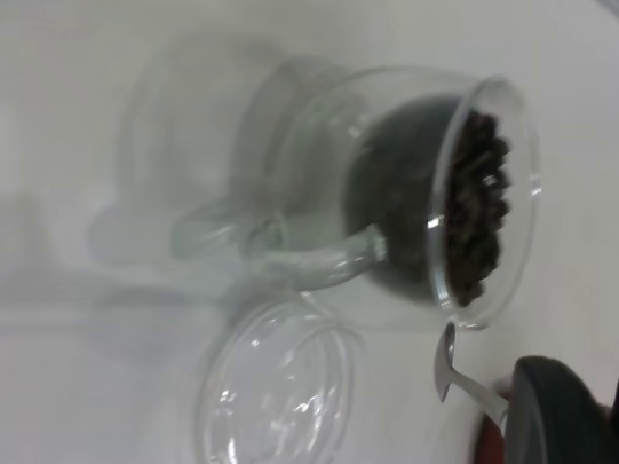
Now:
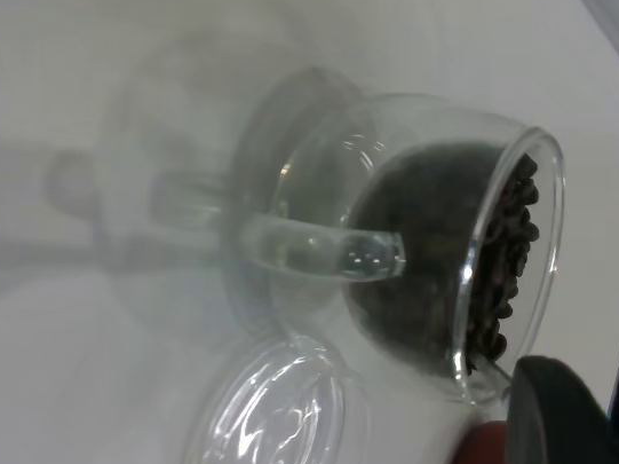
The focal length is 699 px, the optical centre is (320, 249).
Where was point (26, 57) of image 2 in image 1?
out of view
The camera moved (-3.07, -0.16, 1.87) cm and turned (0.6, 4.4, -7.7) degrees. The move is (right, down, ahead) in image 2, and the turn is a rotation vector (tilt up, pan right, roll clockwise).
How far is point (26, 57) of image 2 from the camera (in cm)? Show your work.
In image 1: out of view, so can't triangulate
Estimated depth ≈ 16.0 cm
